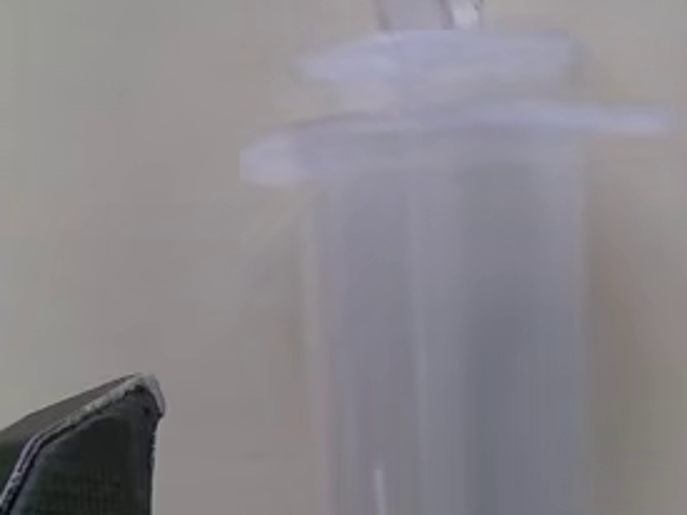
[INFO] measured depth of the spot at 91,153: 5.7 in
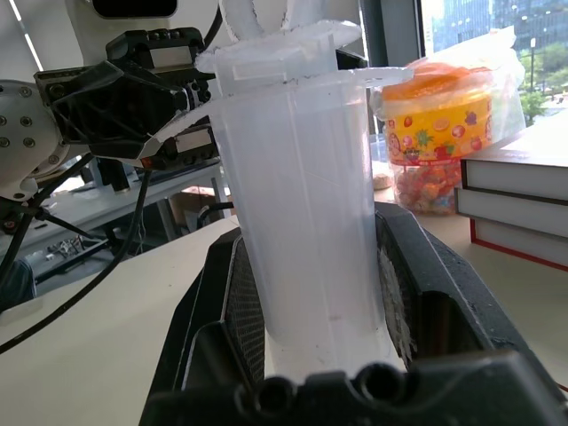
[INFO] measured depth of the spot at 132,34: 7.1 in
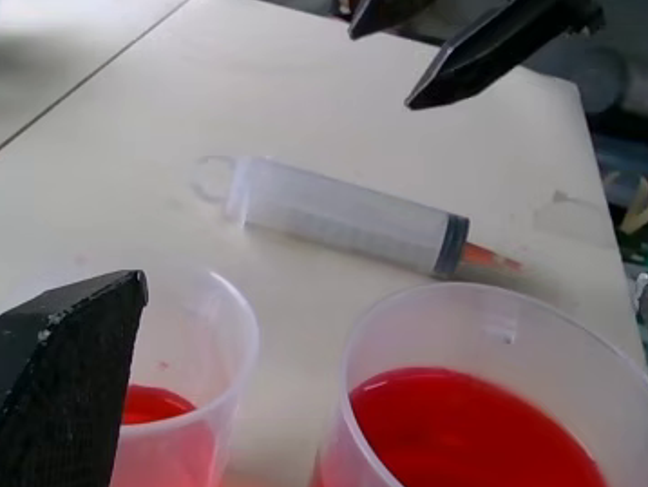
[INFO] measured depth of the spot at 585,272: 17.3 in
